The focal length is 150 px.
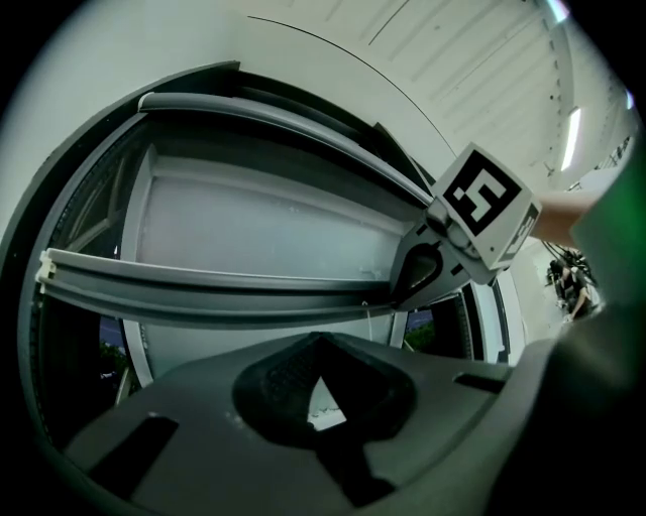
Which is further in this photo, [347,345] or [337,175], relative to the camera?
[337,175]

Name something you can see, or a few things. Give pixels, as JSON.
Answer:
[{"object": "bar", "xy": [201, 288]}]

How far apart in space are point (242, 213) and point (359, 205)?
1.059 ft

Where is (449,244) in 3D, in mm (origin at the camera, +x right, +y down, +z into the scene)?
(131, -15, 131)

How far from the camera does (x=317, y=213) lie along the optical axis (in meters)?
0.375

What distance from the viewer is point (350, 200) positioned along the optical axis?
1.380 ft

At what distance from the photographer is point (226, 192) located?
0.276 m

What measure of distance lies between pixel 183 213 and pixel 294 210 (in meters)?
0.241

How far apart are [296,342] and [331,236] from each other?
32.9cm

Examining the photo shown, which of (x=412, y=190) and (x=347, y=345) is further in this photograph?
(x=412, y=190)

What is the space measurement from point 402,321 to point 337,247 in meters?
0.384

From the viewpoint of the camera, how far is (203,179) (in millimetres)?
249

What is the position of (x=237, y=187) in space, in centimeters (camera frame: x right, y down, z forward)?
(-18.2, -15.1, 28.5)

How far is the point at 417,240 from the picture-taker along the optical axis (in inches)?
6.51

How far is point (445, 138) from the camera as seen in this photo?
883 mm

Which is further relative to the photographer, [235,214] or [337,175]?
[337,175]

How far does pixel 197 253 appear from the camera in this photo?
25.4 cm

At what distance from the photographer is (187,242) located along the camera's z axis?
24.4 centimetres
